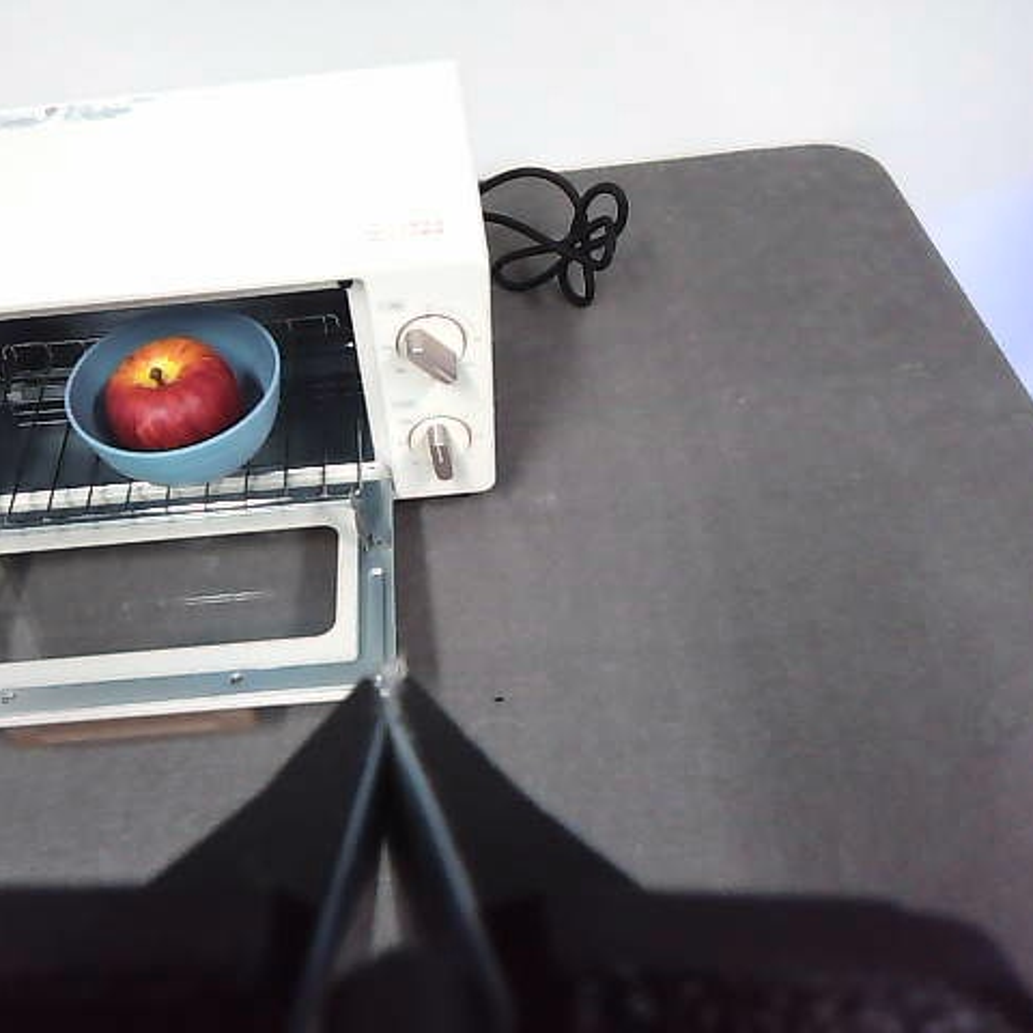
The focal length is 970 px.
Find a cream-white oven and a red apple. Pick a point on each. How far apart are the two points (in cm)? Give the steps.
Cream-white oven: at (162, 181), depth ≈ 54.3 cm
Red apple: at (171, 392), depth ≈ 52.1 cm
Gap across the image ≈ 12.1 cm
Depth gap = 54.3 - 52.1 = 2.2 cm
Total distance = √(gap across the image² + depth gap²) = √(12.1² + 2.2²) = 12.3 cm
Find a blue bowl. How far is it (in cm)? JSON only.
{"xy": [184, 450], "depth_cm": 50.5}
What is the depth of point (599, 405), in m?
0.690
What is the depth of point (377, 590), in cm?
56.7
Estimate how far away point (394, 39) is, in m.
0.789
